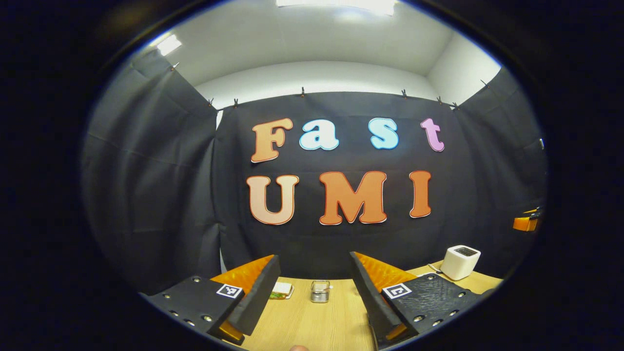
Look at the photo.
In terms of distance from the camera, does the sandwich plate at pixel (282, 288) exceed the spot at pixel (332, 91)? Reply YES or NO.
NO
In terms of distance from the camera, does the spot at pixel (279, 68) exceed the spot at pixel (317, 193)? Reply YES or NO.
YES
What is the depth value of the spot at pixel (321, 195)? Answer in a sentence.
The camera's distance to the spot at pixel (321, 195) comes out to 30.8 inches.
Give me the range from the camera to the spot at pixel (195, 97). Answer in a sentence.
The camera is separated from the spot at pixel (195, 97) by 28.9 inches.
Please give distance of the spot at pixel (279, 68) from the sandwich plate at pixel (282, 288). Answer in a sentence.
The direct distance between the spot at pixel (279, 68) and the sandwich plate at pixel (282, 288) works out to 74.7 inches.
